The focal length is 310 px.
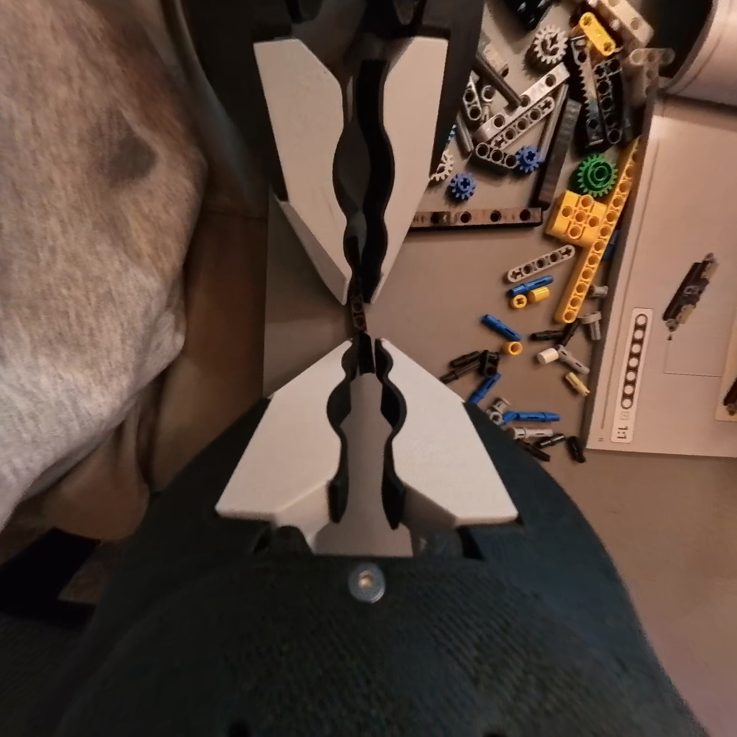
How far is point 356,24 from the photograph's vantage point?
0.107 metres

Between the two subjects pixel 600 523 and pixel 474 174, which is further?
pixel 600 523

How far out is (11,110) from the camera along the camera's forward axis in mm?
108

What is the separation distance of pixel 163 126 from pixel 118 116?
24 millimetres

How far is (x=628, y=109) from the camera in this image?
165 mm

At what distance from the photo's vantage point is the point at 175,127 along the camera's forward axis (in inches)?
6.17

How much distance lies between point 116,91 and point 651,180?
0.263m

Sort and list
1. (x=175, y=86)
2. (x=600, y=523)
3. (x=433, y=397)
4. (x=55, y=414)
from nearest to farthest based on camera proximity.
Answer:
1. (x=433, y=397)
2. (x=55, y=414)
3. (x=175, y=86)
4. (x=600, y=523)

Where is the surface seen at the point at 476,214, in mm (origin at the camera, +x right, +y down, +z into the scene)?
(58, -82, 164)

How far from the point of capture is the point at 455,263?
175 millimetres

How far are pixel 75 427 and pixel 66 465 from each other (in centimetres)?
7.8

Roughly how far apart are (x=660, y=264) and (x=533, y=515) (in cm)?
19.0

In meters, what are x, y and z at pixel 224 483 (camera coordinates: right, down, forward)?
(-0.032, 0.026, 0.070)

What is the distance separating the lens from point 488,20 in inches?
6.31

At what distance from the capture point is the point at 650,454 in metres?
0.192

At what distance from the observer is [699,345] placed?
7.11 inches

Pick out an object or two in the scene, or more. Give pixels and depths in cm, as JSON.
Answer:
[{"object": "black beam", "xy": [358, 309], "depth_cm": 17.4}]

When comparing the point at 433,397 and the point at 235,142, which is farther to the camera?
the point at 235,142
